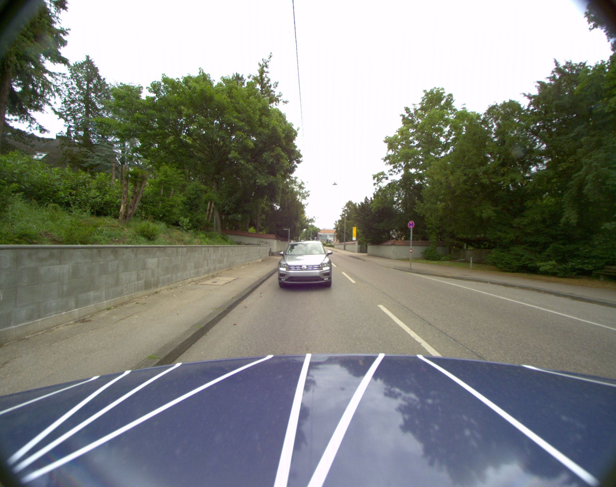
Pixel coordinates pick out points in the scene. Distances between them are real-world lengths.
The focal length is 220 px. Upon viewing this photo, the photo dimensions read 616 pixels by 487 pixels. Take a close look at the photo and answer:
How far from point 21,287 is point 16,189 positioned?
5.02m

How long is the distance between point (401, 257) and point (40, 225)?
23.4m

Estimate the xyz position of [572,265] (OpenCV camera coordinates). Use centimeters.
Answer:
(1247, 95, 1023)

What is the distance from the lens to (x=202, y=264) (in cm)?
796

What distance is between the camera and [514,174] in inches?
442

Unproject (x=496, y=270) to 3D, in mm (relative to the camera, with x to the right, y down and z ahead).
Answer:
(12272, 1588, 14176)

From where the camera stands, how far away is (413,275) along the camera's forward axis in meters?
12.2

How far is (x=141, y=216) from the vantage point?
942 cm

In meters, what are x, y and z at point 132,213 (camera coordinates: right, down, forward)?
(-6.34, -1.16, 7.76)

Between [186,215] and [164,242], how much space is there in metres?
4.32

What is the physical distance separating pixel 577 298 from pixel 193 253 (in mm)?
12583

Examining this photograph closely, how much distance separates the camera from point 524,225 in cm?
1139

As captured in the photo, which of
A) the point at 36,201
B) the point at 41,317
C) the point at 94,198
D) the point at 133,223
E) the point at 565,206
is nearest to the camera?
the point at 41,317

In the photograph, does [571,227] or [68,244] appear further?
[571,227]

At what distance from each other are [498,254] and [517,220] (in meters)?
2.15

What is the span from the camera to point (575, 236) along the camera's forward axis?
34.7 ft

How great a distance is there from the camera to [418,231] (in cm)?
2469

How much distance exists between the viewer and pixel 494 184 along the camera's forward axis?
13180mm

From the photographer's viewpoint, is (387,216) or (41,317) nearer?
(41,317)

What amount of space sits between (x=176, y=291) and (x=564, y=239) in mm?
17561

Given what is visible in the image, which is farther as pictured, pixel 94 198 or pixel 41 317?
pixel 94 198

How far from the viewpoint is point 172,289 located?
6.19m

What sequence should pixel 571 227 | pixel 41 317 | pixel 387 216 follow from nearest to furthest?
pixel 41 317, pixel 571 227, pixel 387 216
